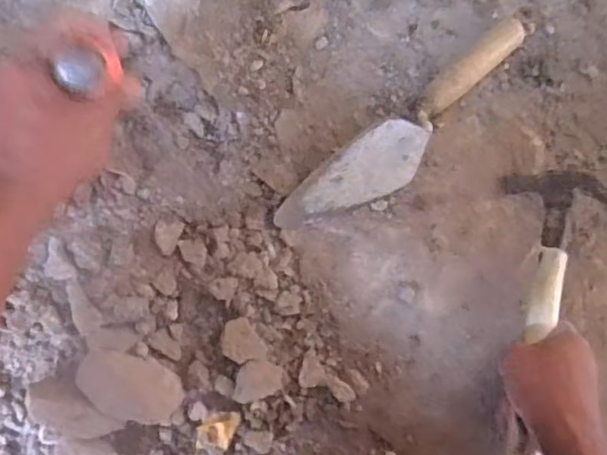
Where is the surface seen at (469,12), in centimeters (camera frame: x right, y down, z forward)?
(16.7, -21.7, 60.8)

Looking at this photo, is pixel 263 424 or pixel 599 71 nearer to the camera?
pixel 263 424

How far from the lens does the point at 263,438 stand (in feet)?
1.817

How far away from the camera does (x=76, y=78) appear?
1.234 ft

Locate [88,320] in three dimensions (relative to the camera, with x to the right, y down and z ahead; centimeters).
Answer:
(-18.3, 8.0, 52.0)

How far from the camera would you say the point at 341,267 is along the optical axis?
573 millimetres

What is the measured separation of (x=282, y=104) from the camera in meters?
0.565

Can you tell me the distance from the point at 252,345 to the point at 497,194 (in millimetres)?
282

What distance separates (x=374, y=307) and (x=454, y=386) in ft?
0.343

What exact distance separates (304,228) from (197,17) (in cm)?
21.0

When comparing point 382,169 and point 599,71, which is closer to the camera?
point 382,169

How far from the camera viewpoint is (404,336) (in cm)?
57.4

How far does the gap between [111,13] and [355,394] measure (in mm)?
400

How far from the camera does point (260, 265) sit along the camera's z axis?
54.2cm

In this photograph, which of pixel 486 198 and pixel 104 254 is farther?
pixel 486 198

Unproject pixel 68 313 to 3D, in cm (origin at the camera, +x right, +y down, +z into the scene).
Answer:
(-20.3, 7.4, 52.8)

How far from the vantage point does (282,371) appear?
1.849 ft

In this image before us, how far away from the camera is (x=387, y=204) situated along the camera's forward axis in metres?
0.579

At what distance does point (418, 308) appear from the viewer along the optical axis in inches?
22.76

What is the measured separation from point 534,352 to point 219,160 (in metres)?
0.318

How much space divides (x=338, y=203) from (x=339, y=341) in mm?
131
